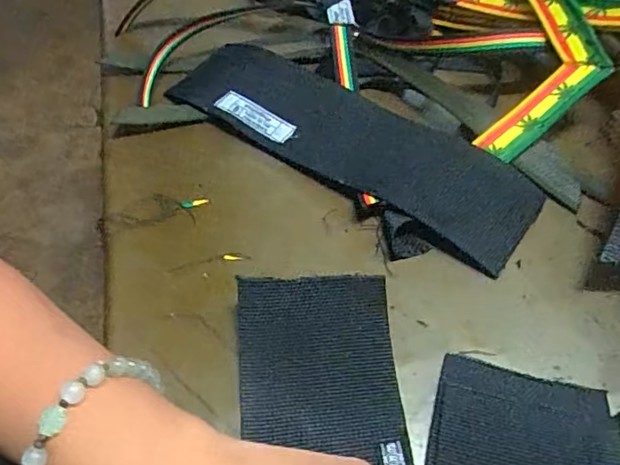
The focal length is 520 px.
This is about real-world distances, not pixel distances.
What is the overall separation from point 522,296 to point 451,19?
252 millimetres

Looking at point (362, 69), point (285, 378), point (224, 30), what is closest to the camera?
point (285, 378)

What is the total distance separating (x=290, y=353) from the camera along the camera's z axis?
264 mm

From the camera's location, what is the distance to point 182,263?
30.5 cm

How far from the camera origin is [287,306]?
26.6cm

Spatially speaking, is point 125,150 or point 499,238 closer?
point 499,238

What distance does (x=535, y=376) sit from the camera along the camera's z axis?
10.22 inches

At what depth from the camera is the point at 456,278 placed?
0.30 metres

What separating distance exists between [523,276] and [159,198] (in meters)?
0.23

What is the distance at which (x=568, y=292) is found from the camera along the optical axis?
0.954 feet

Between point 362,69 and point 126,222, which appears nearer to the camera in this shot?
point 126,222

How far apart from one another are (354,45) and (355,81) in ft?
0.11

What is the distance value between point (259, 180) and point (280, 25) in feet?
0.64

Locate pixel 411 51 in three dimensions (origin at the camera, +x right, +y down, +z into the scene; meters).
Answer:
(0.076, -0.137, 0.395)

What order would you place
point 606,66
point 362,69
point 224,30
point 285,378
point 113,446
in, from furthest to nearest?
1. point 224,30
2. point 362,69
3. point 606,66
4. point 285,378
5. point 113,446

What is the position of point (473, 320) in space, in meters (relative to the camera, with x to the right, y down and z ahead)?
(0.087, 0.047, 0.280)

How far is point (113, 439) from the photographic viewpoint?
18.1 centimetres

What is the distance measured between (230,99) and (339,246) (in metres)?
0.14

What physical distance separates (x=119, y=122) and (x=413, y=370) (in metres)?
0.25

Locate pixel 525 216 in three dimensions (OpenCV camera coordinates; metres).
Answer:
(0.132, -0.010, 0.320)

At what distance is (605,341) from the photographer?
0.893 feet

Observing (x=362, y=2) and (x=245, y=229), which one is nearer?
(x=245, y=229)

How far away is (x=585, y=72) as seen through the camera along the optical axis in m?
0.34
